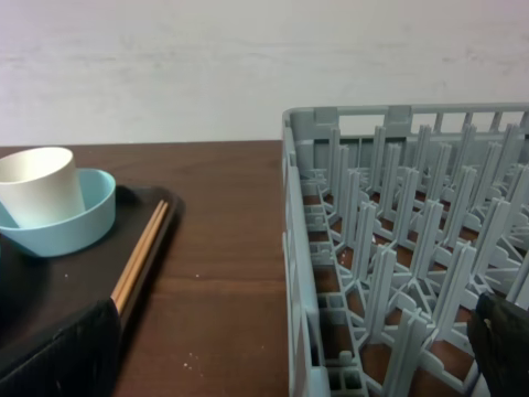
The fingertips would come level with the white cup after a forward move of 267 millimetres.
Depth-wise, along the approach, the bowl at (57, 238) lies in front of the fingers by 223 millimetres.
With respect to the gripper tips, the lateral displacement of the white cup is 264 millimetres to the left.
Measured left/right from the fingertips, the bowl at (57, 238) sits 225 millimetres to the left.
